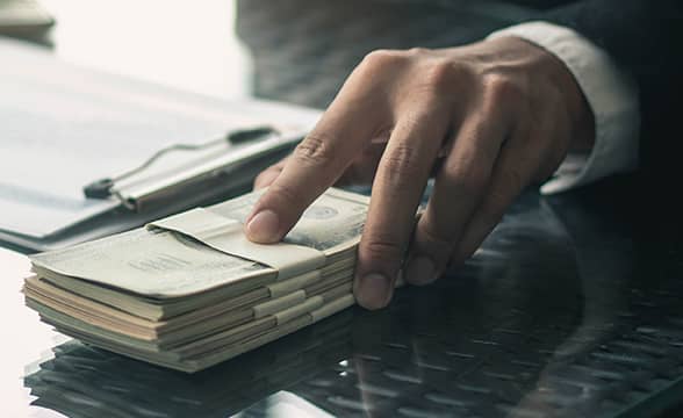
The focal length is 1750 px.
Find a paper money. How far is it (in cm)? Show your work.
Location: (201, 282)
Edge pixels: (29, 305), (354, 257)
Apparent size = √((354 − 29)² + (305 − 257)²) = 329 px
Physical size ≈ 13.3 cm
Distance = focal length × physical size ÷ apparent size = 1750 × 13.3 ÷ 329 = 70.7 cm
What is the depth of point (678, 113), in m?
0.95
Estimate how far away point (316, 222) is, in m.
0.78
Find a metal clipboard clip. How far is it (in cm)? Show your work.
Location: (196, 168)
Edge pixels: (87, 196), (303, 134)
Apparent size = √((303 − 87)² + (196 − 134)²) = 225 px
Physical size ≈ 11.6 cm
Distance = focal length × physical size ÷ apparent size = 1750 × 11.6 ÷ 225 = 90.2 cm
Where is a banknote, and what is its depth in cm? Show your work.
Location: (194, 257)
Edge pixels: (41, 275), (364, 220)
Apparent size = √((364 − 41)² + (275 − 220)²) = 328 px
Physical size ≈ 13.5 cm
Distance = focal length × physical size ÷ apparent size = 1750 × 13.5 ÷ 328 = 72.0 cm
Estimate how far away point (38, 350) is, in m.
0.72
